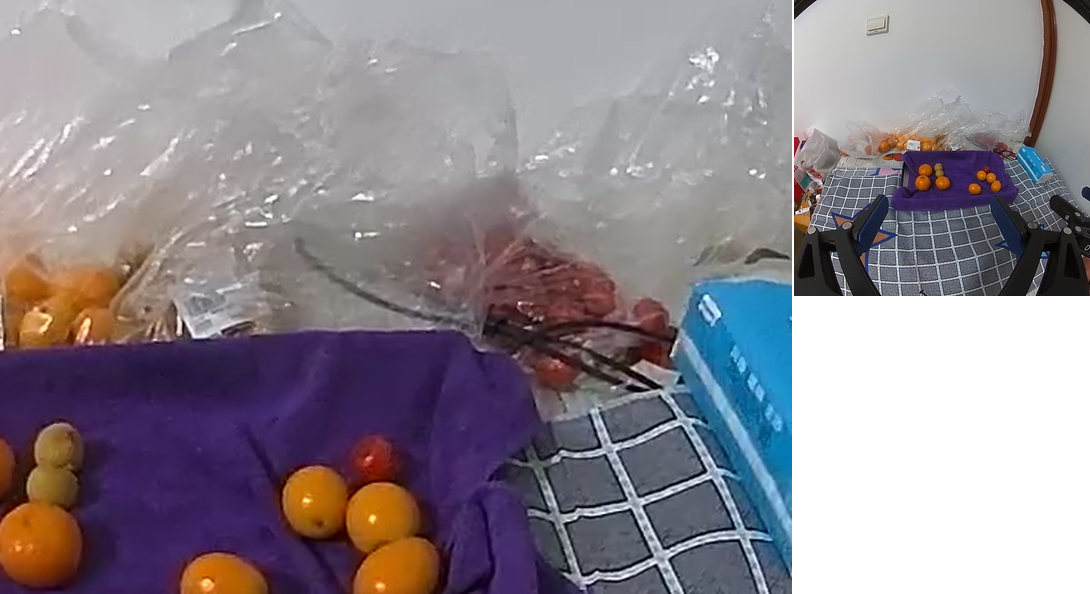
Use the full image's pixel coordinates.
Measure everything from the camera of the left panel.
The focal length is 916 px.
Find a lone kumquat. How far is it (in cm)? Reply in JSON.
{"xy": [224, 593], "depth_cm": 36.3}
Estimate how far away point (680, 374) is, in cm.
51.0
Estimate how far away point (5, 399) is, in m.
0.490
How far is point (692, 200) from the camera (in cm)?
53.5
